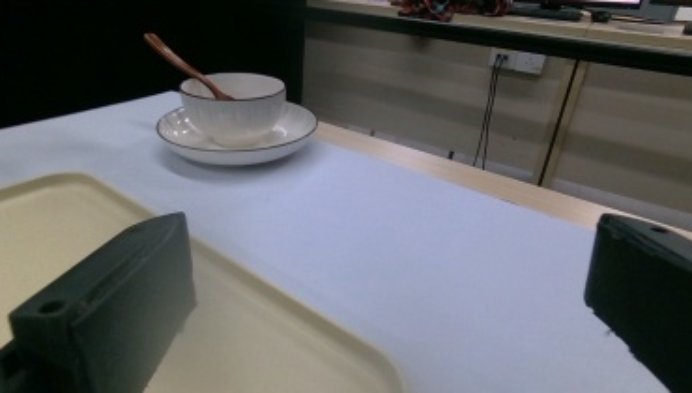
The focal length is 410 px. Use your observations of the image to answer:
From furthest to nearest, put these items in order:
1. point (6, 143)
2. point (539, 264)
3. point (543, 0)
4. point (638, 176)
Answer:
point (543, 0)
point (638, 176)
point (6, 143)
point (539, 264)

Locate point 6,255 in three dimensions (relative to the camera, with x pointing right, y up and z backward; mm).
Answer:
(-242, -42, -292)

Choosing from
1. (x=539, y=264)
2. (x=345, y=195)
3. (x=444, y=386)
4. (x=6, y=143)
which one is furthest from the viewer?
(x=6, y=143)

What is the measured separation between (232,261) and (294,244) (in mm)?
58

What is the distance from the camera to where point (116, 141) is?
48.4 centimetres

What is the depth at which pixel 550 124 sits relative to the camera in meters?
1.370

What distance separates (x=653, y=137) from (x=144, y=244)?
1.539 meters

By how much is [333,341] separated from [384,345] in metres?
0.031

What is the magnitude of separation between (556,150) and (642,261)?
150.1 centimetres

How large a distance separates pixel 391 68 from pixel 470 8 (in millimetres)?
395

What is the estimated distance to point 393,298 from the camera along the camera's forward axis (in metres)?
0.274

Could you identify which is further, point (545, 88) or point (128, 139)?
point (545, 88)

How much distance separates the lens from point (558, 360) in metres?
0.234

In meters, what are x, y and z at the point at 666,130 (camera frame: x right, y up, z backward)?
(0.976, 0.202, -1.212)

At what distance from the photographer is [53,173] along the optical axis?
375 mm

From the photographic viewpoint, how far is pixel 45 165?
0.424 meters

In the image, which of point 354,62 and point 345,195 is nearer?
point 345,195

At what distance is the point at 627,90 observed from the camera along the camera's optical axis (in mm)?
1226

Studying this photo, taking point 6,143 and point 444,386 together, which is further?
point 6,143

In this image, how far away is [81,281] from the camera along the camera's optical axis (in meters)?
0.061

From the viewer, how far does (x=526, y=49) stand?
101.8 cm

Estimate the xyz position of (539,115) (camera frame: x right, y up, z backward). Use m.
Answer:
(0.662, 0.278, -1.377)

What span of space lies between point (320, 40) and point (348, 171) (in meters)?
1.429
